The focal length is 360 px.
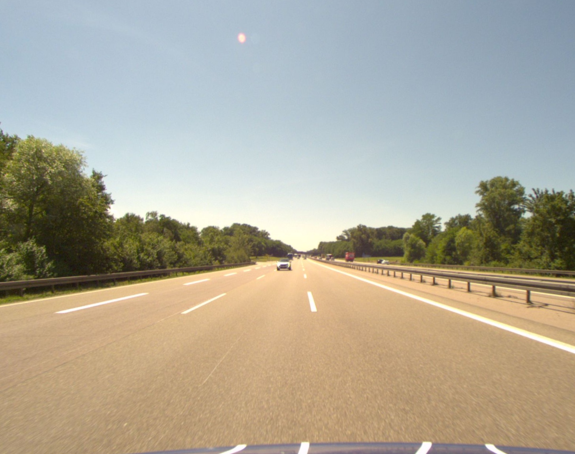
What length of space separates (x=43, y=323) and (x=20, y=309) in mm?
4601

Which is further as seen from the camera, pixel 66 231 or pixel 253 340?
pixel 66 231

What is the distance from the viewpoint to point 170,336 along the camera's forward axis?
7.84 metres

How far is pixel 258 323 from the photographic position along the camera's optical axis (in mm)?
9173

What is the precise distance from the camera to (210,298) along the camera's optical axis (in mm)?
15068

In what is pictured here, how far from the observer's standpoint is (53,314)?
37.8 ft

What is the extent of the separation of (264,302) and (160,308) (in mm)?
3639

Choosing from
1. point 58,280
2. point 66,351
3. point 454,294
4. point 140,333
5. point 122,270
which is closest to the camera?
point 66,351

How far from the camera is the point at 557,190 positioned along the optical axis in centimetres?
4102

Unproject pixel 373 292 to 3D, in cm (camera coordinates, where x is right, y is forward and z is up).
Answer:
(403, 1616, -306)

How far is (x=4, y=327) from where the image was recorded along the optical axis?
952 cm

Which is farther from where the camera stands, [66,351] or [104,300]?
[104,300]

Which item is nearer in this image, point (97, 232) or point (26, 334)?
point (26, 334)

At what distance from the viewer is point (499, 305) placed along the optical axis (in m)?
11.2

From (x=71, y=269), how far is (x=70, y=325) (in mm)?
16099

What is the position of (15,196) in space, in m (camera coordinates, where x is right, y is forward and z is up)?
(-16.78, 23.63, 1.75)

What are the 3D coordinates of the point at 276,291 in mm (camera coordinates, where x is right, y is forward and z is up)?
(-489, 17604, -3257)

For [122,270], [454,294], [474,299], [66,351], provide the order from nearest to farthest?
[66,351] → [474,299] → [454,294] → [122,270]

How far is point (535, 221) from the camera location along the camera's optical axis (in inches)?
1710

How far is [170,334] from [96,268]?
65.1 feet

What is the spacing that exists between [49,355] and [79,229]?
65.1 feet

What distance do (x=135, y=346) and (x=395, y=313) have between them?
266 inches

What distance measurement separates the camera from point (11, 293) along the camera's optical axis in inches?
693
